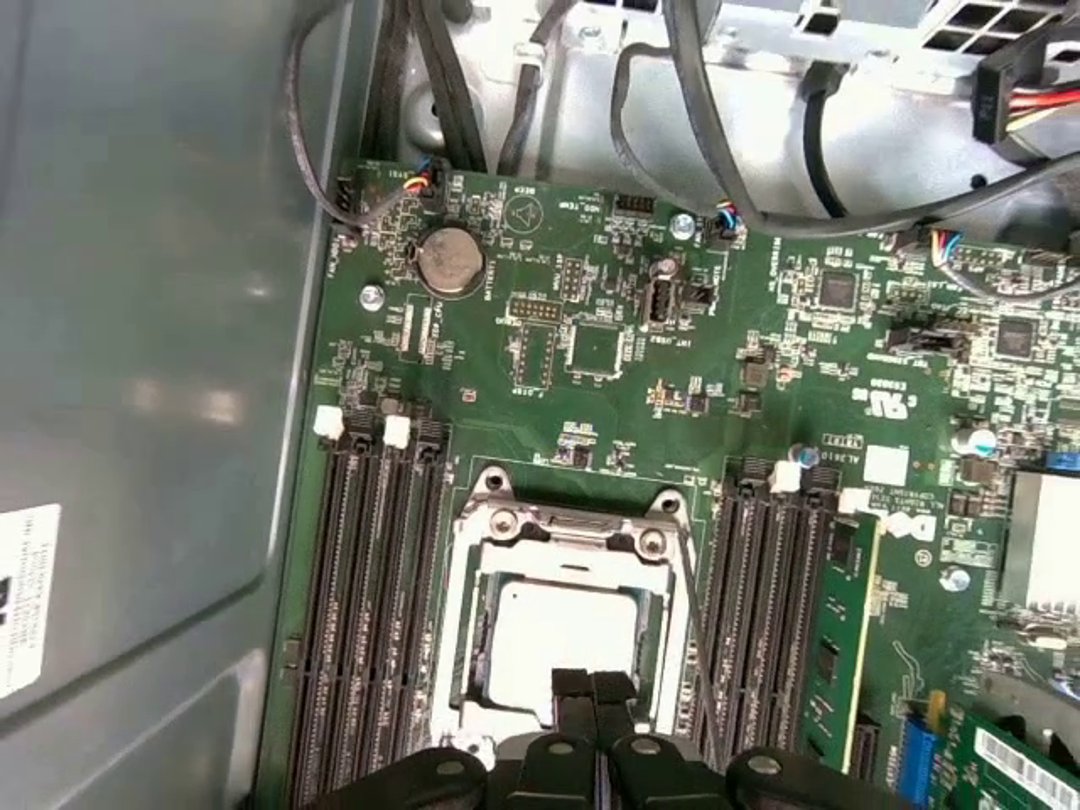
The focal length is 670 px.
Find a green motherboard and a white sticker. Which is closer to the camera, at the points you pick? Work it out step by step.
Green motherboard: at (625, 355), depth ≈ 21.1 cm
White sticker: at (27, 530), depth ≈ 10.5 cm
Depths: 10.5 < 21.1
Closer to the camera: white sticker
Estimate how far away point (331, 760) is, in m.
0.21
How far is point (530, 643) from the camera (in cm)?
20.2
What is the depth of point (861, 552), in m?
0.18
